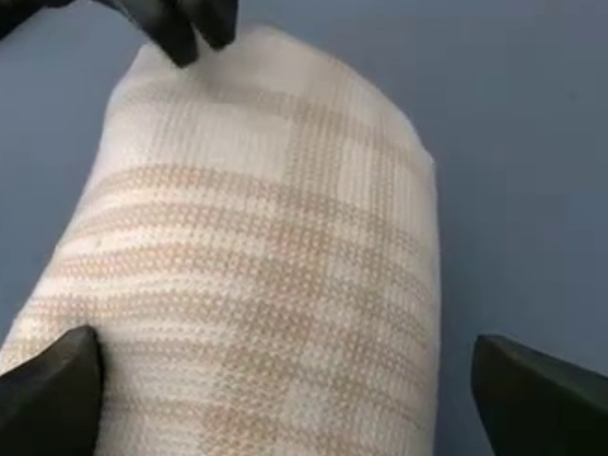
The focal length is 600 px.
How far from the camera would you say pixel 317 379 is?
98 millimetres

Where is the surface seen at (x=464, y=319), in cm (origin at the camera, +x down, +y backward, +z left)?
(2.4, -16.0, -4.1)

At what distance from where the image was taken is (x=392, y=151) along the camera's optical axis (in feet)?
0.444

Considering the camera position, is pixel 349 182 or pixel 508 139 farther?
pixel 508 139

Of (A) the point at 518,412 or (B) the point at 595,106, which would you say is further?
(B) the point at 595,106

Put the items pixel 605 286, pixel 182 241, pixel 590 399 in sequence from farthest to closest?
pixel 605 286 → pixel 182 241 → pixel 590 399

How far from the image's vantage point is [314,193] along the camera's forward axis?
0.115 metres

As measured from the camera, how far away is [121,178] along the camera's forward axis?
4.72 inches

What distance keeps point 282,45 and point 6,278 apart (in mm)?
171

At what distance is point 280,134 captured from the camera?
12.4 centimetres

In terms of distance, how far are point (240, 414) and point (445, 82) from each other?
16.3 cm

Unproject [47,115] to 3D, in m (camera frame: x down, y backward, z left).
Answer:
(-0.062, -0.325, 0.143)

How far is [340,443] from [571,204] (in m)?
0.109

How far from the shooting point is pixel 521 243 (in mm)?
168

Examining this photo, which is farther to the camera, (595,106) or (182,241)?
(595,106)

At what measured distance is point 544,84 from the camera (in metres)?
0.203

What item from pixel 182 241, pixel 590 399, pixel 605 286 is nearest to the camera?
pixel 590 399

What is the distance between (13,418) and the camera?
6.7 centimetres

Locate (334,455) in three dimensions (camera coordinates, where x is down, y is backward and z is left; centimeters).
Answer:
(3.6, -9.4, -0.5)

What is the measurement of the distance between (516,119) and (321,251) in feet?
0.377

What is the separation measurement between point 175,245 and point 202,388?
2.7 cm

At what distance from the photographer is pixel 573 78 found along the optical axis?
0.656ft

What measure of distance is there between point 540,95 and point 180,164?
132 millimetres
